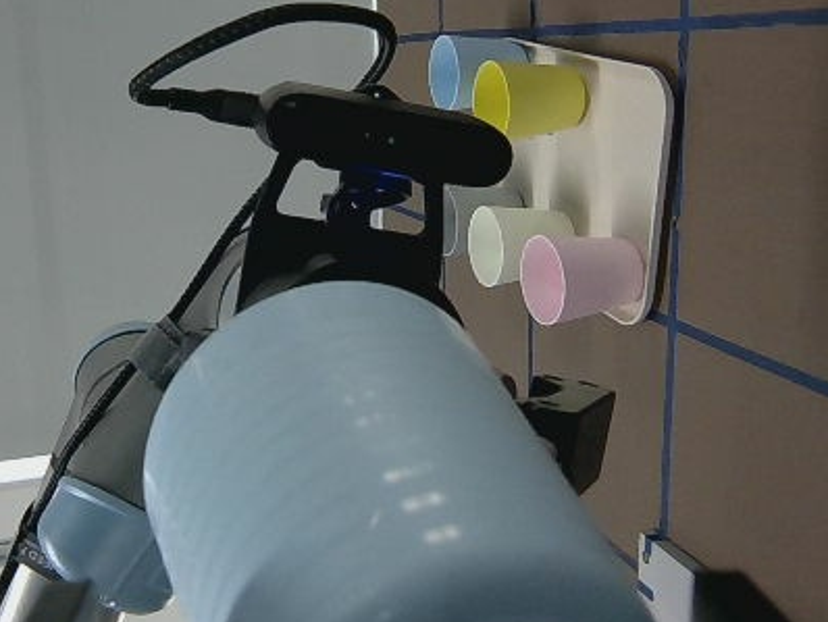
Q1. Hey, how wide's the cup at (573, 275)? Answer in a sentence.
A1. The real-world width of the cup at (573, 275) is close to 65 mm.

